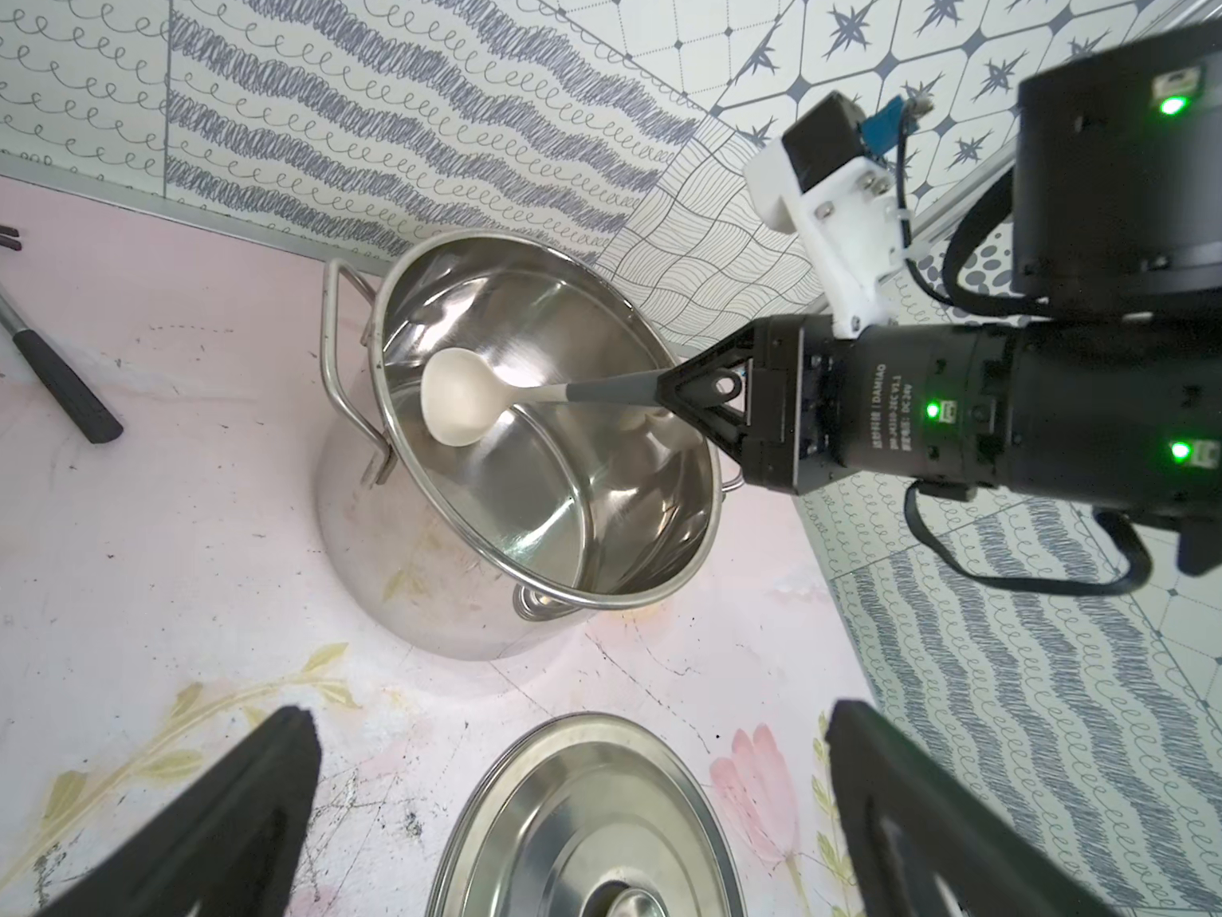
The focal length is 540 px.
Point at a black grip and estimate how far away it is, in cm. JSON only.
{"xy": [96, 420], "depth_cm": 33.5}
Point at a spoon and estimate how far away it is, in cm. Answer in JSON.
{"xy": [467, 397], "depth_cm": 46.6}
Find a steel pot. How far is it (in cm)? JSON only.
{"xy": [536, 527], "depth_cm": 49.2}
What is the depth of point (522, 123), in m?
0.481
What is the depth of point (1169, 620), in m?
0.517
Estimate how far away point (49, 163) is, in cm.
41.8
